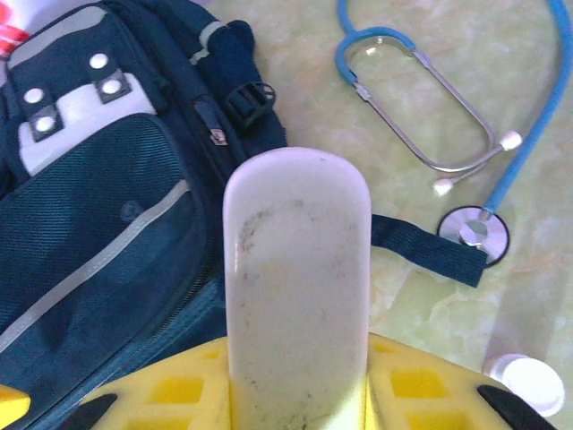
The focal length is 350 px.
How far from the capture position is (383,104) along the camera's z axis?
30.2 cm

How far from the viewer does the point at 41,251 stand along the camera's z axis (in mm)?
227

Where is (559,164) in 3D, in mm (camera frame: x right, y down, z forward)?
(188, -36, 240)

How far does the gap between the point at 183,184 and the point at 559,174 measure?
0.25 metres

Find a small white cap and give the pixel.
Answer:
(528,384)

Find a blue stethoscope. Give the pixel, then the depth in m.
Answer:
[430, 134], 0.278 m

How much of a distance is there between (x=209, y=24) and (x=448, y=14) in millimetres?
215

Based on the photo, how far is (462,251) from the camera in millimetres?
227

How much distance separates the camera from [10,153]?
276mm

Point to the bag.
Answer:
[99,233]

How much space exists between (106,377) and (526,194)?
0.955ft

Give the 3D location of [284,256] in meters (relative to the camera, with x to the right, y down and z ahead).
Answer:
(-0.001, 0.008, 0.070)

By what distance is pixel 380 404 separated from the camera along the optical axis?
63 millimetres

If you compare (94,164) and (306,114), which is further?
(306,114)

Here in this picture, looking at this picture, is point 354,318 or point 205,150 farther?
point 205,150

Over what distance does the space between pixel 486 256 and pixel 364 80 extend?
186 millimetres

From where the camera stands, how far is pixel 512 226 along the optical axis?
0.773ft

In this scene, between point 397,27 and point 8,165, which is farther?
point 397,27

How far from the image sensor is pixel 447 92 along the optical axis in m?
0.29

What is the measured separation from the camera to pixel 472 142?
265 mm
